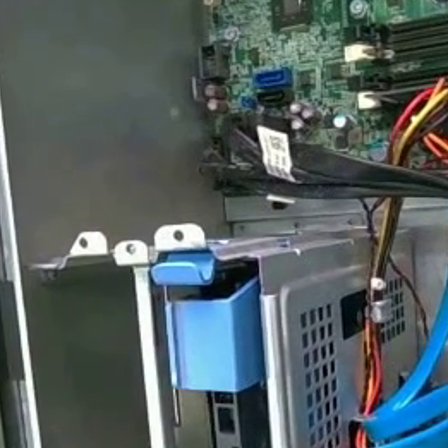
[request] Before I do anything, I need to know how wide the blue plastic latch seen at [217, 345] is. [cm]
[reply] about 2.6 centimeters
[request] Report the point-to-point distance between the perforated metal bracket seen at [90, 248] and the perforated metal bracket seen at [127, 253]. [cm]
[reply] about 1.5 centimeters
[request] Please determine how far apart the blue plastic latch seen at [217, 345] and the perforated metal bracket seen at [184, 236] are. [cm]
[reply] about 3.2 centimeters
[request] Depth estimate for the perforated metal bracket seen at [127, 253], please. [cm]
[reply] about 20.0 centimeters
